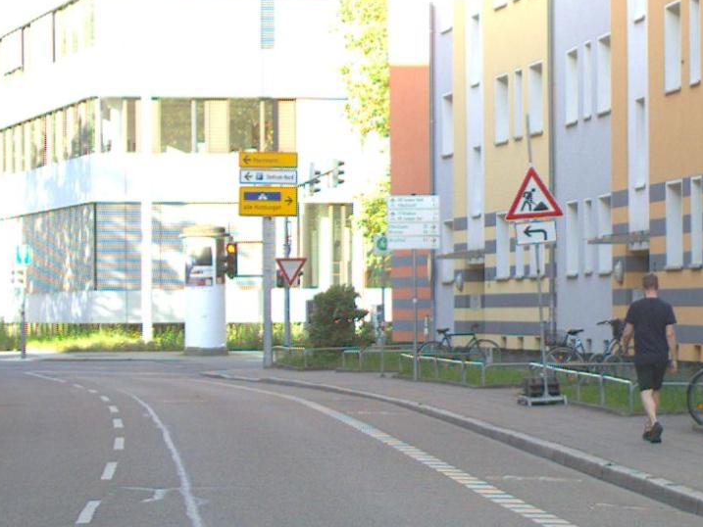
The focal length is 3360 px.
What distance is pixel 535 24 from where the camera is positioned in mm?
68251

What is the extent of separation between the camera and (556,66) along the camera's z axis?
66031 millimetres

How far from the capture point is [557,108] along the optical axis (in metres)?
66.1

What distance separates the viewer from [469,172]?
75350 mm

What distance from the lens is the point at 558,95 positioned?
65.9m

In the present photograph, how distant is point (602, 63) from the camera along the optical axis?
6247cm

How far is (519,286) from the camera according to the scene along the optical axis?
69659 mm

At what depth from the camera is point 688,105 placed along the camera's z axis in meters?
53.7
